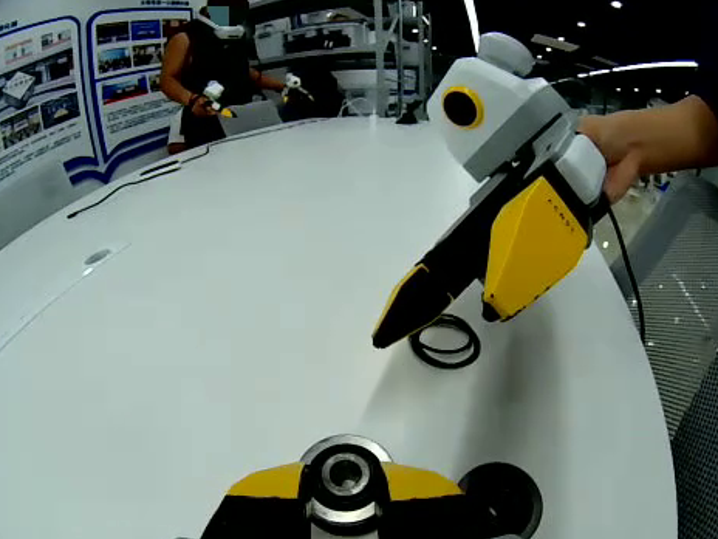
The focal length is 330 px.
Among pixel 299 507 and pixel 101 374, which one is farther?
pixel 101 374

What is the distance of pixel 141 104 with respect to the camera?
5.595 feet

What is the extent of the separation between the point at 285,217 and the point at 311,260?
0.114 metres

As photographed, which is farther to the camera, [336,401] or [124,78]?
[124,78]

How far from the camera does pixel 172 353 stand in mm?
190

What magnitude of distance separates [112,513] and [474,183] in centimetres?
58.5

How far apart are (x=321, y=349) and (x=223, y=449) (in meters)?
0.086

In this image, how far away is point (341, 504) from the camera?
0.324 feet

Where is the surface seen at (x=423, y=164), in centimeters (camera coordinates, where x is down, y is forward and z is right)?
(-20.4, 60.7, 12.5)

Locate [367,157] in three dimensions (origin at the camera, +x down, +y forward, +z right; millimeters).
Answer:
(-239, 669, 20)

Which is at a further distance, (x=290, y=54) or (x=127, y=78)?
(x=290, y=54)

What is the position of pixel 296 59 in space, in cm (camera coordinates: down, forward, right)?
(-162.5, 211.2, -44.2)

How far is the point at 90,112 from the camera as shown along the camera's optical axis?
135.1 centimetres

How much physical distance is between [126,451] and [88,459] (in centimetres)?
2.9

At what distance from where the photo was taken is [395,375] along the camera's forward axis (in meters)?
0.179

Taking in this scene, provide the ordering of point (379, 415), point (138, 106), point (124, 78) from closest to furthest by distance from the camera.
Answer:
point (379, 415)
point (124, 78)
point (138, 106)

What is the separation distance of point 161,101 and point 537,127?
8.417 feet

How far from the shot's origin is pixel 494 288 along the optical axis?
0.081 m

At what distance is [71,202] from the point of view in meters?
0.675

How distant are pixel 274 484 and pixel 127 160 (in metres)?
2.437

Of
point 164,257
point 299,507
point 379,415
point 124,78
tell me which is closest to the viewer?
point 299,507

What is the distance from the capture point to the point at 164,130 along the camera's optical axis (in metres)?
1.972

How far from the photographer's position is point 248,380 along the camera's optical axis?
0.174 metres
